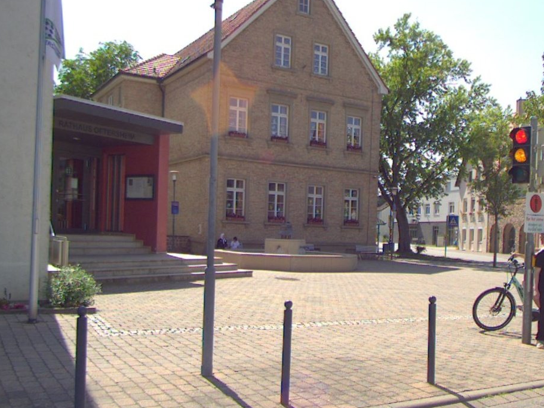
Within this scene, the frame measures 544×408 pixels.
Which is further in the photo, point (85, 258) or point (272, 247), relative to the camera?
point (272, 247)

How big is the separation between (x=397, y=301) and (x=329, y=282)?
3.57 metres

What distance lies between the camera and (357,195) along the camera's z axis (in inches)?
1371

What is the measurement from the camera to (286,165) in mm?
32457

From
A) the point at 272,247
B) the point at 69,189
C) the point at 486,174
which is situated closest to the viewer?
the point at 69,189

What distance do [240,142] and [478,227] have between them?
40454 mm

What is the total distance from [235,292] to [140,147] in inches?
285

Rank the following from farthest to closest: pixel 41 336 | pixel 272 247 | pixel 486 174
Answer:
1. pixel 486 174
2. pixel 272 247
3. pixel 41 336

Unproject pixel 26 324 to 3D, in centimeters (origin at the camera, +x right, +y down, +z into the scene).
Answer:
(-330, 156, 795)

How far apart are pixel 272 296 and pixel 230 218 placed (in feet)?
61.3

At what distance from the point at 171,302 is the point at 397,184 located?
104 ft

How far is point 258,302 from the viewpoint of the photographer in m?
11.2

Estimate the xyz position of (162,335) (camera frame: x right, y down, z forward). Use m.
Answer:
(-1.46, 1.69, 7.82)

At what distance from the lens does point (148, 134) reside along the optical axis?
58.5 ft

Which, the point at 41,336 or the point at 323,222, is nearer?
the point at 41,336

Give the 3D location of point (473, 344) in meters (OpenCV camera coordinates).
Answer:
(2.84, 1.89, 8.08)

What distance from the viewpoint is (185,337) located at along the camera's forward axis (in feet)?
25.5

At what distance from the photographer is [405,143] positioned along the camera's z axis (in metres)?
46.1

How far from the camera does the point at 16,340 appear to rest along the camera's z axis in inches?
278

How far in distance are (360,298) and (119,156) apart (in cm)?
984

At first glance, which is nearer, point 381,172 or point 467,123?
point 467,123

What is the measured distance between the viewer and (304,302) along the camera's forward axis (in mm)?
11593

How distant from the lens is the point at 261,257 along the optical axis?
72.5ft
